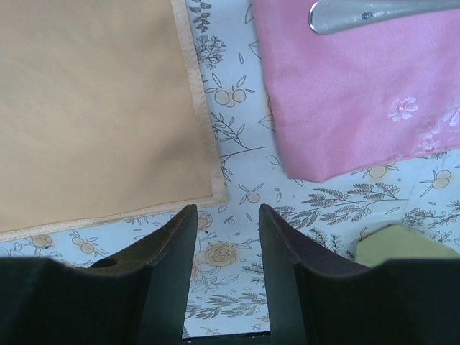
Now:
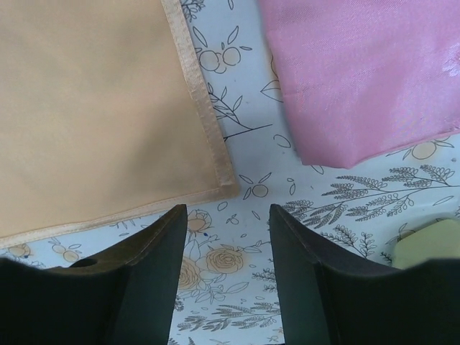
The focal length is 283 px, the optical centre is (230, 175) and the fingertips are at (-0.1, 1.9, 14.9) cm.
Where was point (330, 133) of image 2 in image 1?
[309, 156]
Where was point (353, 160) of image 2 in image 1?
[325, 177]
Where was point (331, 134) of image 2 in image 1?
[310, 156]
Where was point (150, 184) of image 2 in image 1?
[157, 188]
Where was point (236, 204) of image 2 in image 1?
[233, 207]
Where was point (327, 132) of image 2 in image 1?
[307, 155]
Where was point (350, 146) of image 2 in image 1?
[323, 166]
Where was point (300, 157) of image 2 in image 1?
[286, 172]
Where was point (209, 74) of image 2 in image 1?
[221, 107]
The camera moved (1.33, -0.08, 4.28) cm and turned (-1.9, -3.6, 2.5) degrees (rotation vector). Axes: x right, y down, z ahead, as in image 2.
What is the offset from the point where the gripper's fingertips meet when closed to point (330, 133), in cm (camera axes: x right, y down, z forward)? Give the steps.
Same point in image 1: (309, 156)
Lens distortion: small
Without the rotation = (309, 156) rotated by (1.9, 3.6, -2.5) degrees = (328, 142)
Shift in y = 142 - 133 = 9 px, too small to triangulate
Estimated depth ≈ 13.0 cm
Right of the camera = (x - centre x) * depth / focal length = (330 - 230) * 13.0 / 283 = 4.6 cm
Down from the camera = (y - centre y) * depth / focal length = (133 - 175) * 13.0 / 283 = -1.9 cm
Offset = (right, down, depth) - fingertips = (4.6, -1.9, 13.0) - (-0.1, 1.9, 14.9) = (4.7, -3.8, -1.9) cm
Is that point where the fingertips would close? no
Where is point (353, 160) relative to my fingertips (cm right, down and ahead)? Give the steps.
Same point in image 1: (325, 177)
Lens distortion: small
Without the rotation = (325, 177) rotated by (1.9, 3.6, -2.5) degrees = (345, 163)
Shift in x = 345 - 353 = -8 px, too small to triangulate
Estimated depth ≈ 13.0 cm
Right of the camera = (x - centre x) * depth / focal length = (353 - 230) * 13.0 / 283 = 5.7 cm
Down from the camera = (y - centre y) * depth / focal length = (160 - 175) * 13.0 / 283 = -0.7 cm
Offset = (right, down, depth) - fingertips = (5.7, -0.7, 13.0) - (-0.1, 1.9, 14.9) = (5.8, -2.6, -1.9) cm
Is that point where the fingertips would close? no
